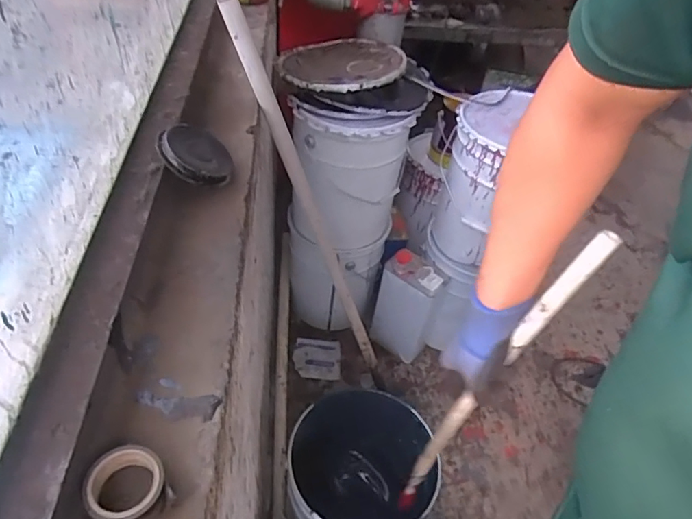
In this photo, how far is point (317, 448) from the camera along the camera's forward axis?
3.809ft

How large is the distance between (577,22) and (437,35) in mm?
1789

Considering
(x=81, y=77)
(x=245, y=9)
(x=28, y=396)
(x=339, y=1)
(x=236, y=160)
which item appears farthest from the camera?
(x=339, y=1)

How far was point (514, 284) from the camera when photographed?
54.2cm

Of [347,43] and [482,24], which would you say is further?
[482,24]

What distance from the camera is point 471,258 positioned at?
1302mm

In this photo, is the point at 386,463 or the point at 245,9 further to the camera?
the point at 386,463

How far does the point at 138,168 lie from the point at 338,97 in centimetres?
63.8

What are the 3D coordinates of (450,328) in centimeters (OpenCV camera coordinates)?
(30.0, 20.0, 145.5)

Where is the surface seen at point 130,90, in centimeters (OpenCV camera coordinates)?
(-22.6, -17.6, 53.0)

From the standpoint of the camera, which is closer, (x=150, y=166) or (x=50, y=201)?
(x=50, y=201)

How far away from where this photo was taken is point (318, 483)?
44.76 inches

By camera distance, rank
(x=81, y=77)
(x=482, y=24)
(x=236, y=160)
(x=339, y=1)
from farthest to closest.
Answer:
(x=482, y=24) > (x=339, y=1) > (x=236, y=160) > (x=81, y=77)

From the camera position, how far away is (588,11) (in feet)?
1.119

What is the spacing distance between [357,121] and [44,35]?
30.76 inches

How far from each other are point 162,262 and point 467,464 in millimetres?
1115

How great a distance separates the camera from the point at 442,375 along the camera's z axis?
1.502m

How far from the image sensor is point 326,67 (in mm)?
1198

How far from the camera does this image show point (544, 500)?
1.290 meters

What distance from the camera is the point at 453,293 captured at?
138.3 cm

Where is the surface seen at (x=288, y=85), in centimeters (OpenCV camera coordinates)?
(-12.5, -37.4, 109.6)

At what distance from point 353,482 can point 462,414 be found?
58.2 centimetres

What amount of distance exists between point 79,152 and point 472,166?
2.964 feet
